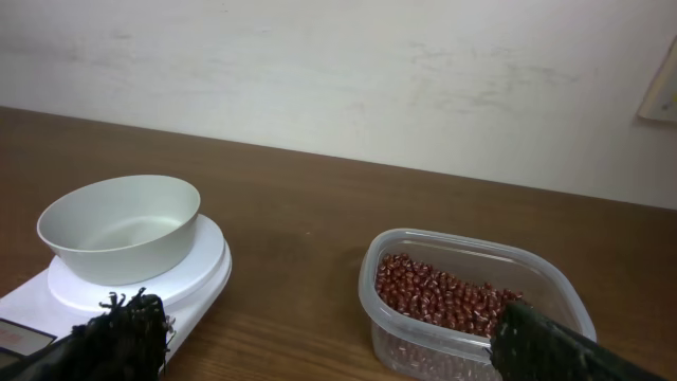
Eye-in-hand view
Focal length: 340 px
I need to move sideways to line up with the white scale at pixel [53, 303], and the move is 22.9 centimeters left.
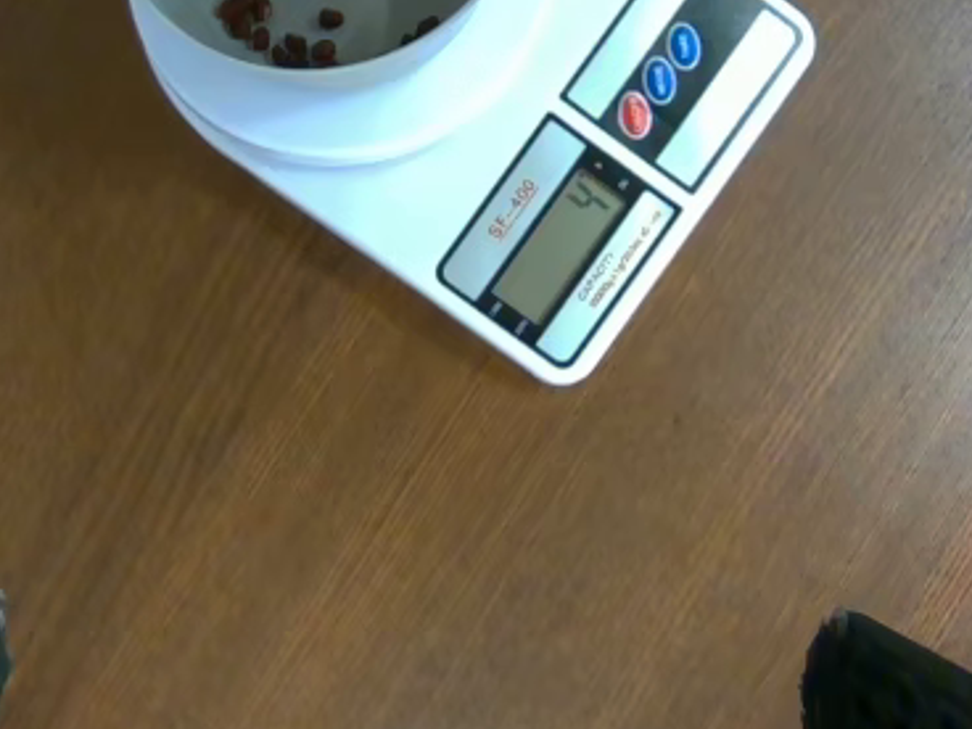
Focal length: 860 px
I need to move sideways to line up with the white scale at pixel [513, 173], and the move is 3.2 centimeters right.
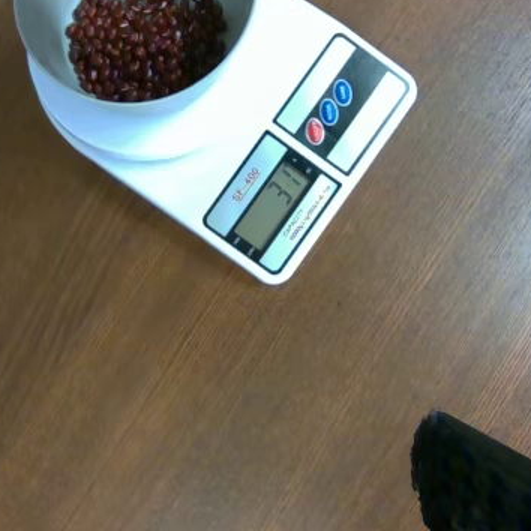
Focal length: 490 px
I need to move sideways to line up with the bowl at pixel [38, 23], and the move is 8.1 centimeters left.
